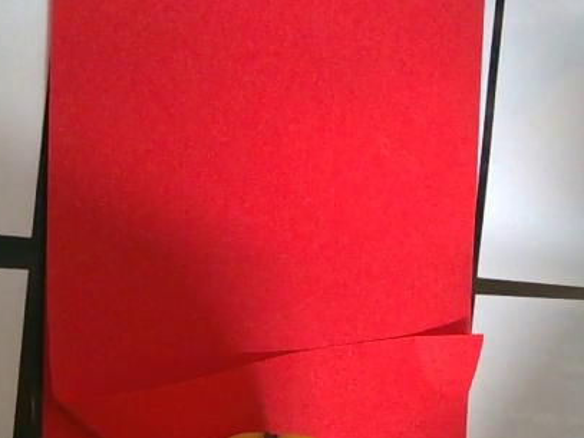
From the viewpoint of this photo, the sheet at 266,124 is 93 millimetres away.
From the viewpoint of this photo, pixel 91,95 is 74 millimetres away.
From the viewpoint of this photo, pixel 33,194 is 69 millimetres away.
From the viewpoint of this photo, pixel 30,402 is 69 millimetres away.
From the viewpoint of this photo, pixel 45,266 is 70 millimetres away.
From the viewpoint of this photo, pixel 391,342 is 116 millimetres away.
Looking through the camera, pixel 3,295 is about 67 millimetres away.
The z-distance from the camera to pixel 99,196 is 75 millimetres.
